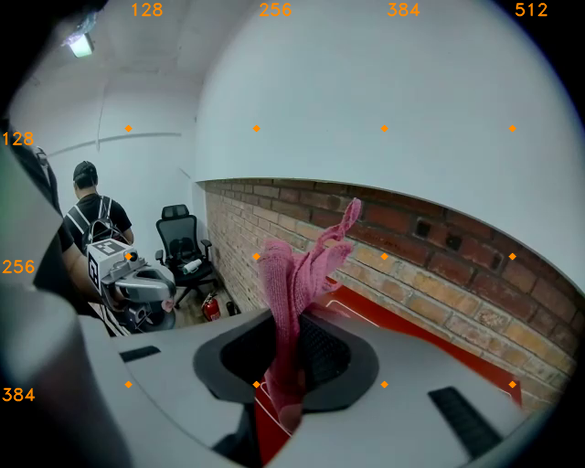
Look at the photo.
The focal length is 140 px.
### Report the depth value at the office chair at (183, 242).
around 134.6 centimeters

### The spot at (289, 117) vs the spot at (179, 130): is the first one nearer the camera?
yes

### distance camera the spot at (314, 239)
around 47.7 centimeters

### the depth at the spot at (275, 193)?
around 58.9 centimeters

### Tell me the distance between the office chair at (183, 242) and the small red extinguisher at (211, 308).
around 85.4 centimeters

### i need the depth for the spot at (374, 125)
around 17.2 centimeters

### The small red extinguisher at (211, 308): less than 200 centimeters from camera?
yes

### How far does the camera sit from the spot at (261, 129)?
around 37.2 centimeters

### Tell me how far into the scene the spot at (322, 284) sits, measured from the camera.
around 10.2 centimeters

